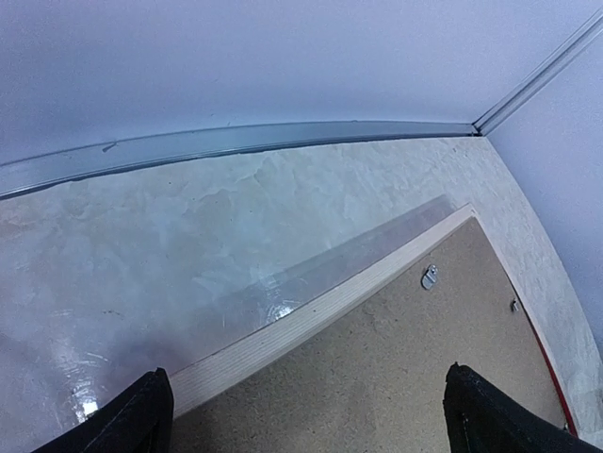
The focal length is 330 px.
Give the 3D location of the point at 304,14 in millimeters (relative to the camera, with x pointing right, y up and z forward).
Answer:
(1, 122, 165)

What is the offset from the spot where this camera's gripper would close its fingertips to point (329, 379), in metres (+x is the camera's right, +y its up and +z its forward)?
(0.010, -0.016, 0.040)

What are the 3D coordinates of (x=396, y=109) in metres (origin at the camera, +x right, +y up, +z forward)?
(0.106, 0.133, 0.351)

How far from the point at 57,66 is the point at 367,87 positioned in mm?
245

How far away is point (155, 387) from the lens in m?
0.087

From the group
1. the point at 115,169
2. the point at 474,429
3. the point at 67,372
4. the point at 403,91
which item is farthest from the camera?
the point at 403,91

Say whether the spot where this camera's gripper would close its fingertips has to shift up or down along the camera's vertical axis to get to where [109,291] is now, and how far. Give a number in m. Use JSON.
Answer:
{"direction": "up", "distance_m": 0.023}

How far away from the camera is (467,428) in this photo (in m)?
0.077

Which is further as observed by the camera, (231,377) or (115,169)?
(115,169)

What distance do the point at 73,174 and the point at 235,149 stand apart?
0.108 meters

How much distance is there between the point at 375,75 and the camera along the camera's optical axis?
0.266 m

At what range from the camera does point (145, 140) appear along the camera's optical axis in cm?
19.0

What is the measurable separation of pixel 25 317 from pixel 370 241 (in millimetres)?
205

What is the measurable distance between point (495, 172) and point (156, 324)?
504mm

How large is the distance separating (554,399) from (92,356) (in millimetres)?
395

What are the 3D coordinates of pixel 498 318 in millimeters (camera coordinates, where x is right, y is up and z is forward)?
(158, -73, 229)

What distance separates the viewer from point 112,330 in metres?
0.119

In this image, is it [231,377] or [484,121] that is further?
[484,121]

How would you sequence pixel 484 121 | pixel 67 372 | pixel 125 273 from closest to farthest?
pixel 67 372, pixel 125 273, pixel 484 121

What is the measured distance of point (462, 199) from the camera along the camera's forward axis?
1.106 feet

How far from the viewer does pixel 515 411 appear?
0.199 feet

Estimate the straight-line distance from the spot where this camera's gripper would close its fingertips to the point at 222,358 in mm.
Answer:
40

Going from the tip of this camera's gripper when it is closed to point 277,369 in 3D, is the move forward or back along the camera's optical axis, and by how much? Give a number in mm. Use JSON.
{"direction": "forward", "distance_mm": 31}

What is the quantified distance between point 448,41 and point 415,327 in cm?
25.6

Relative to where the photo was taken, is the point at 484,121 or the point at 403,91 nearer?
the point at 403,91

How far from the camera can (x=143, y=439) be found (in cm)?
7.6

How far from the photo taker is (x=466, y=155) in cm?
41.6
